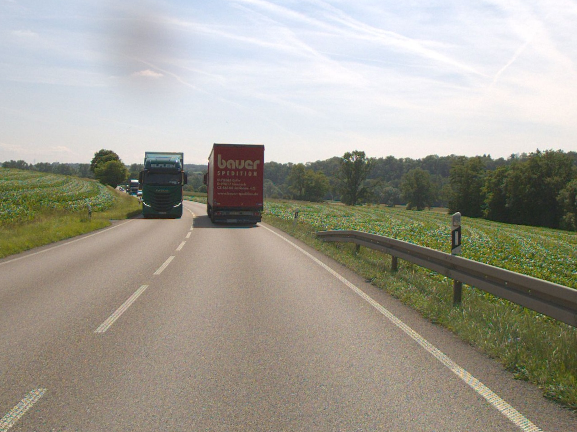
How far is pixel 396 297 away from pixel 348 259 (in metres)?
5.51

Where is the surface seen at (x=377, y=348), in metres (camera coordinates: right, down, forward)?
(0.91, 1.28, 7.48)

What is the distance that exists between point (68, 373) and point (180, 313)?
3.14 metres

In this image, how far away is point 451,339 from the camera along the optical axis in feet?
26.2

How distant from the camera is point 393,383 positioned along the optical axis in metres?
6.18

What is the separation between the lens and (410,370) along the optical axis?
21.7 ft

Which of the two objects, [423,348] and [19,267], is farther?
[19,267]

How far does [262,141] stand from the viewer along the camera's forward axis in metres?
35.6

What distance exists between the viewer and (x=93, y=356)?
690 cm

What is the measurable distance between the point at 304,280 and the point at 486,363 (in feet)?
21.4

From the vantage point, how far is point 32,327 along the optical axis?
8350 millimetres

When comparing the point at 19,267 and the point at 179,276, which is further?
the point at 19,267

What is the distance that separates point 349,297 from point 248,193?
2517 centimetres

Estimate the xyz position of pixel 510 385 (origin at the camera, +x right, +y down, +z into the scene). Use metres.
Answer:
(1.83, 1.33, 6.13)

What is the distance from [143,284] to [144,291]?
35.8 inches

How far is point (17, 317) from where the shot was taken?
9.06 meters

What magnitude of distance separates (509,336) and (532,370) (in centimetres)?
96

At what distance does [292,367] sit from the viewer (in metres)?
6.50

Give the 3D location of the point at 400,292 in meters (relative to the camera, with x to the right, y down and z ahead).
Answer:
(1.71, 1.11, 11.26)

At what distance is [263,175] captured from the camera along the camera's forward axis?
117 ft

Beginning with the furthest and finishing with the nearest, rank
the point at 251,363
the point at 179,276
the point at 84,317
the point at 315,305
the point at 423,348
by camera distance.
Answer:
the point at 179,276 > the point at 315,305 > the point at 84,317 > the point at 423,348 > the point at 251,363

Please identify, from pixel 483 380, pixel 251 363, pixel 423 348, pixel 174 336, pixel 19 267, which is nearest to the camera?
pixel 483 380

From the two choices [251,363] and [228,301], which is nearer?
[251,363]
